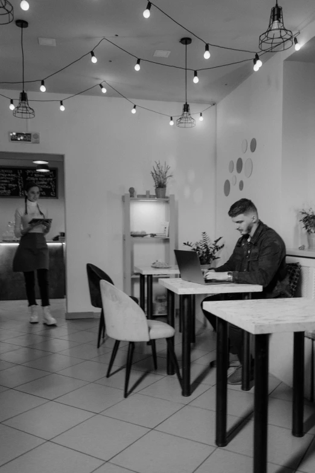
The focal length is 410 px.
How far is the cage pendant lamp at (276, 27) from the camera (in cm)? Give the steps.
Edges: (281, 6), (261, 51)
Real span ~ 31.0 cm
Span in the image = sqrt((281 - 261)**2 + (51 - 6)**2) = 49 px
Distance = focal length * real span / span in the image = 410 * 31.0 / 49 = 259.4 cm
